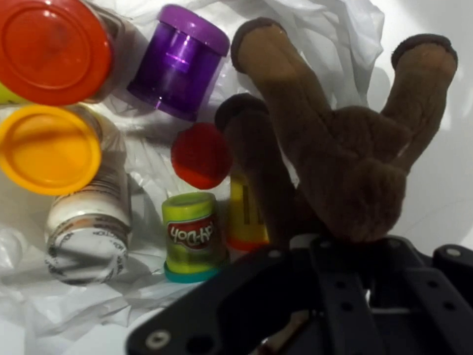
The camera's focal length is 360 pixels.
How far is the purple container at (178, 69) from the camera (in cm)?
22.1
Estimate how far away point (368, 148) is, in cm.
12.6
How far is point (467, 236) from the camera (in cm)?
39.4
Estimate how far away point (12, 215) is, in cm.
19.6
